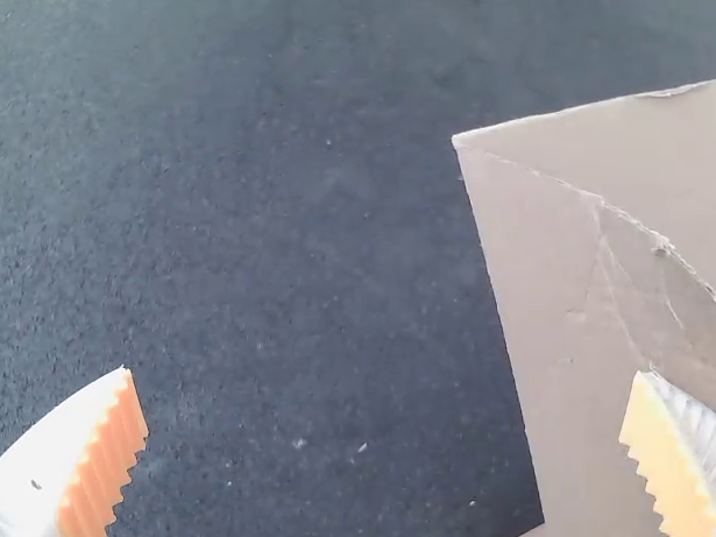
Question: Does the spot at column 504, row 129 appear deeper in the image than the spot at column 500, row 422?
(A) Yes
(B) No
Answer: B

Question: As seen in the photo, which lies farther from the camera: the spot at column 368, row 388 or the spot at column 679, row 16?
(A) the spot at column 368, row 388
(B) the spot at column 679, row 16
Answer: B

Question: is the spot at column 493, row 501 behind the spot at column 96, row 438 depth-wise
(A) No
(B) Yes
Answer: B

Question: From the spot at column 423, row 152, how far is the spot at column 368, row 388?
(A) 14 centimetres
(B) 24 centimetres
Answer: A

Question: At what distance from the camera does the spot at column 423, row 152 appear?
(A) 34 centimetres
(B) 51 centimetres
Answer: A

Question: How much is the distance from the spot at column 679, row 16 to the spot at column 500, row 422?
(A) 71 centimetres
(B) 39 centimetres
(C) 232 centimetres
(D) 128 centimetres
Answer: B

